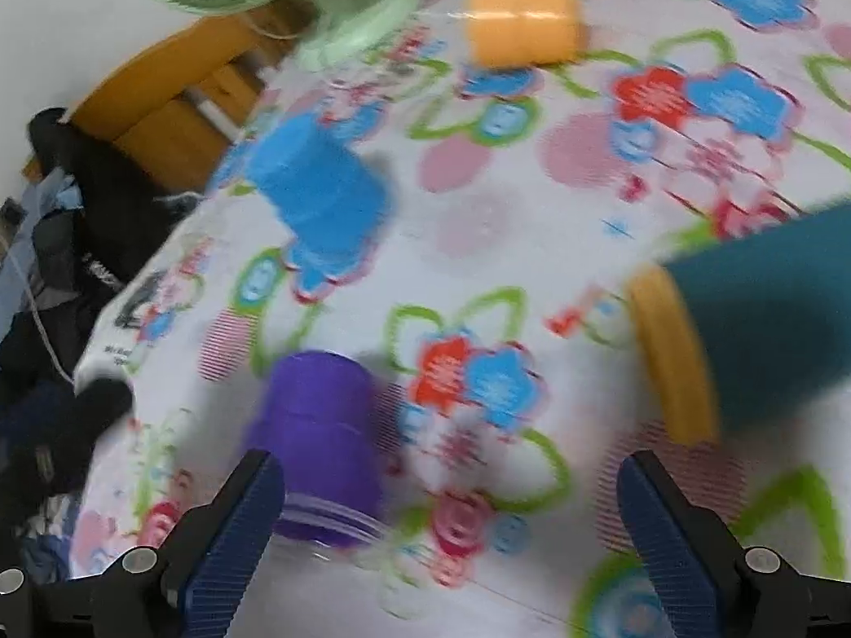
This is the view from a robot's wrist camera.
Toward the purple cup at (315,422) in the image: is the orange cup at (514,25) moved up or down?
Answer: down
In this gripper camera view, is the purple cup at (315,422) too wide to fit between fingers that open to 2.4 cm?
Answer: yes
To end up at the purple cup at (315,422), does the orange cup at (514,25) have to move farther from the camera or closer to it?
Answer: closer
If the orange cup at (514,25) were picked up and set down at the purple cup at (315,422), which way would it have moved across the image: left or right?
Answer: left
